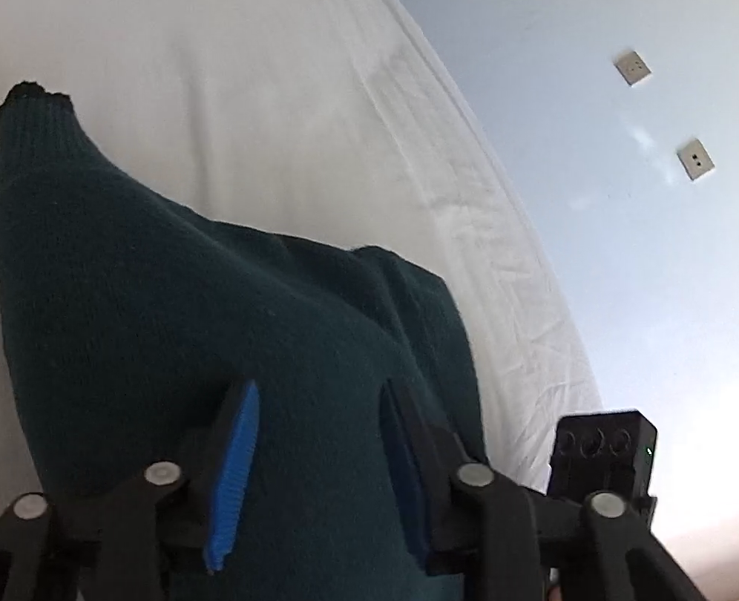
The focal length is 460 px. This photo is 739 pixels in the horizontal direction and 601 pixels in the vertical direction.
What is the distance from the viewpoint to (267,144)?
25.0 cm

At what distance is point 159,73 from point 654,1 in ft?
4.706

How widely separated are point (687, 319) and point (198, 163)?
129.2 cm

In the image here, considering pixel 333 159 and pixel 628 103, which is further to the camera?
pixel 628 103

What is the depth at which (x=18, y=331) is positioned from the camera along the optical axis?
0.090 metres

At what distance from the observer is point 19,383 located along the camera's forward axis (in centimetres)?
9.0

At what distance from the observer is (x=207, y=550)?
0.207 ft

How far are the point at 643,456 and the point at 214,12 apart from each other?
40.0 centimetres

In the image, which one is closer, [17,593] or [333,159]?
[17,593]

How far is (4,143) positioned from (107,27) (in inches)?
5.50

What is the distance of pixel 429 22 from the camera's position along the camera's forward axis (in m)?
1.360

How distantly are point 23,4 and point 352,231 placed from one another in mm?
240

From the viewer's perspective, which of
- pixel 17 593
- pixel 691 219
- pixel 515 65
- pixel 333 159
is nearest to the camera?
pixel 17 593

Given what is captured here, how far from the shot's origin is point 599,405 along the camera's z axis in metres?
0.490

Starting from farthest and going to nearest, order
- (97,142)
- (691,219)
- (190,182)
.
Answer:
(691,219) > (190,182) > (97,142)

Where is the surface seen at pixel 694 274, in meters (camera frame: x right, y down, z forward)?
(0.906, -0.051, 1.016)

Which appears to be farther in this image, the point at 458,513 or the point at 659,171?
the point at 659,171

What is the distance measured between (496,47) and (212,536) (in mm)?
1517

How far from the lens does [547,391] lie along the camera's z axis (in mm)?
404

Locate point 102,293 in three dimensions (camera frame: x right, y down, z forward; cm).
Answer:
(-6.7, -0.1, 10.0)

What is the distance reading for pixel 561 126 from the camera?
3.867 ft

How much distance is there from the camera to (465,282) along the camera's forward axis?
1.188 ft

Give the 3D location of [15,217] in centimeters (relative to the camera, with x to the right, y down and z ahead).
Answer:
(-9.5, -2.1, 9.4)
